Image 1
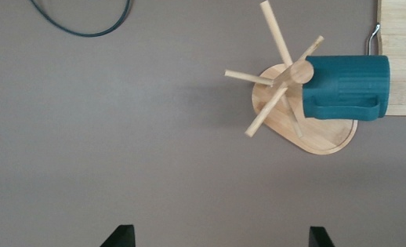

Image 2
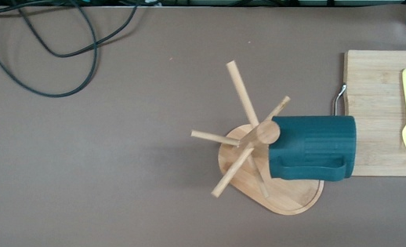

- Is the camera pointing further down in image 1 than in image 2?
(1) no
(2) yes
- 2
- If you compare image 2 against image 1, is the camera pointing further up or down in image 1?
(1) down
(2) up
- 1
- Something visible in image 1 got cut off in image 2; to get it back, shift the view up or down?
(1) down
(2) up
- 1
